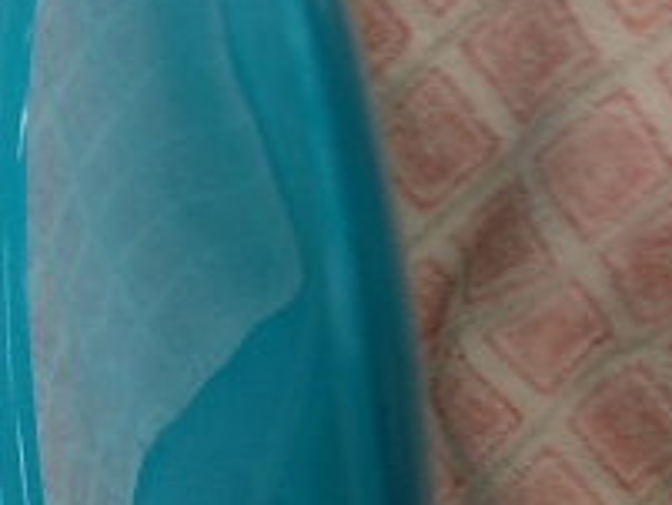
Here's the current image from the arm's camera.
The point at (382, 18) sits 16.5cm from the camera.
The distance from the camera to the point at (429, 366) comes out to 17.8cm.
Going straight from the point at (382, 18) to the point at (18, 259) covers 8.8cm.
The distance from the camera to the point at (18, 259) comes out to 20.0cm.
The scene depth at the point at (583, 58) is 15.5cm.
The estimated depth of the point at (529, 138) from the camera is 16.2cm.
The depth of the point at (513, 239) is 16.7cm.
